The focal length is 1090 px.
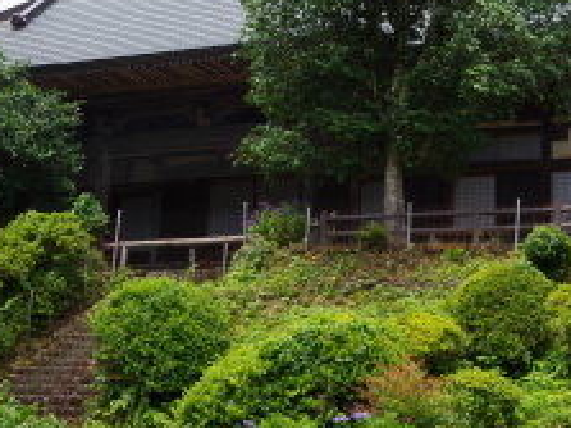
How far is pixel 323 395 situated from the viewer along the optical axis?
1087 cm

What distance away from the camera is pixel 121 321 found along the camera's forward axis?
14.2 metres

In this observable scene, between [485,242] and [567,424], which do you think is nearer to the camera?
[567,424]

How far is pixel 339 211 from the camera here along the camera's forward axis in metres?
23.1

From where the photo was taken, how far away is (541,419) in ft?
36.7

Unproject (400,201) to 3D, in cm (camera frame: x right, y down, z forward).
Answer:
(199, -22, 1866)

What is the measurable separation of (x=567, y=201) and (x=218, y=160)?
8.10 m

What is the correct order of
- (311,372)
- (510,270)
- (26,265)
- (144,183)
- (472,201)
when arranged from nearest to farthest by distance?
(311,372) → (510,270) → (26,265) → (472,201) → (144,183)

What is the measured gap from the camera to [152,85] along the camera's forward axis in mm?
24776

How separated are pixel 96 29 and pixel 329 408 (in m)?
19.1

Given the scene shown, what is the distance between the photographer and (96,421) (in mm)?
14021

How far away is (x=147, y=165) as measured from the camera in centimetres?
2581

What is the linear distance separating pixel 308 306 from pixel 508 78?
515 centimetres

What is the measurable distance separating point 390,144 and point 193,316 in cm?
571

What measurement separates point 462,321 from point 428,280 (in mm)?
3176

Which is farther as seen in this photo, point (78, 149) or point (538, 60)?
point (78, 149)

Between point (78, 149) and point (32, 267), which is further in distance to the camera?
point (78, 149)

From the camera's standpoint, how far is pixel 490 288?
13.1 m

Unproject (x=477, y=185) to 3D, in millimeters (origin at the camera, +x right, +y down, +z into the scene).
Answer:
(3934, -572, 22018)

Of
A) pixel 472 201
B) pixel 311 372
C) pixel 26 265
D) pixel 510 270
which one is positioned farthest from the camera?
pixel 472 201

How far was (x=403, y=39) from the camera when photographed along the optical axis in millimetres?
18657

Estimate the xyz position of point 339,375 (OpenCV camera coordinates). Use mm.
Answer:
(544, 1592, 10867)

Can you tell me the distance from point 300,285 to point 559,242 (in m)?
4.31
